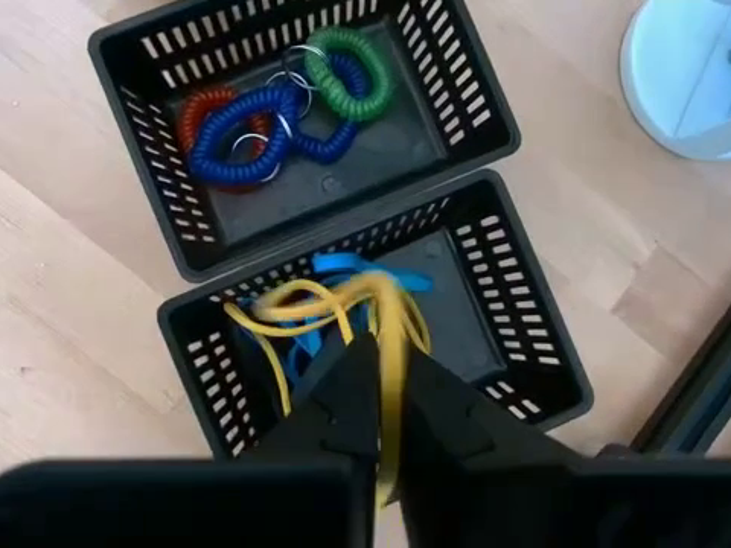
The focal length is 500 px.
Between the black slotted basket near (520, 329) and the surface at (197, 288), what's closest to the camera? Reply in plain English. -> Of the black slotted basket near (520, 329) and the surface at (197, 288), nearest the camera position is the surface at (197, 288).
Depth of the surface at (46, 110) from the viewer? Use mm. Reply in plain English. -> The depth of the surface at (46, 110) is 245 mm.
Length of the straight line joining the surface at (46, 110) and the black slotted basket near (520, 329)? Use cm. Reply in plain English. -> The distance from the surface at (46, 110) to the black slotted basket near (520, 329) is 26.4 cm.
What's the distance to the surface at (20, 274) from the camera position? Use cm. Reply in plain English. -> From the viewpoint of this photo, the surface at (20, 274) is 24.1 cm away.
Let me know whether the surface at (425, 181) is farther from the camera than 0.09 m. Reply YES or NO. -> YES.
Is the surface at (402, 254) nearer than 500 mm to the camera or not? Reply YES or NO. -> YES.
